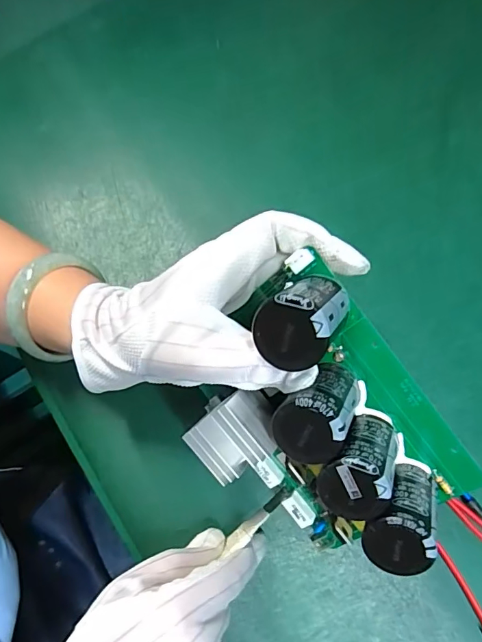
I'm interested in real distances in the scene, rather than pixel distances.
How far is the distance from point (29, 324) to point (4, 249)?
0.05m

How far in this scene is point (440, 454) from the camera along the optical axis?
235mm

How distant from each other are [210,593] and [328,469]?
0.08m

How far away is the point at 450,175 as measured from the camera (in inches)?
14.43

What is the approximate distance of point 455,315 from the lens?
32.4cm

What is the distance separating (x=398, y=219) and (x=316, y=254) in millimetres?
149

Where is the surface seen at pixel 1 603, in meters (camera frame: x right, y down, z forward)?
(-0.153, 0.183, 0.267)

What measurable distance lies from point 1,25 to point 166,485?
15.79 inches

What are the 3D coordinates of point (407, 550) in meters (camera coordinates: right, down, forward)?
(0.080, 0.111, 0.196)

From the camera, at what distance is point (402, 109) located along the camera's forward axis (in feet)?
1.27

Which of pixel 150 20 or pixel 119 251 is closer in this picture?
pixel 119 251

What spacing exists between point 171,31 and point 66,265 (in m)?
0.24

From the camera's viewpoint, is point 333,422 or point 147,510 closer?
point 333,422

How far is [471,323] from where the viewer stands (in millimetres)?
321

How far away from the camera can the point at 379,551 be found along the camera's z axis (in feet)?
0.66

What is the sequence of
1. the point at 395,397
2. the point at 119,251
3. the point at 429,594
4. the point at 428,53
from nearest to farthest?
the point at 395,397
the point at 429,594
the point at 119,251
the point at 428,53

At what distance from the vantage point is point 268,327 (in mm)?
199

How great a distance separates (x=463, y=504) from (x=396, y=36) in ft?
1.22

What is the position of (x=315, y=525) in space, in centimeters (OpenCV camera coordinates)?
(4.8, 13.3, 26.7)

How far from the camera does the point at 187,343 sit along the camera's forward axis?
0.737ft

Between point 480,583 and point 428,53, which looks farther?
point 428,53

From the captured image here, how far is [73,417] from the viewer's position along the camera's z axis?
311 mm

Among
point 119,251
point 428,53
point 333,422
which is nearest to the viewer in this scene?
point 333,422
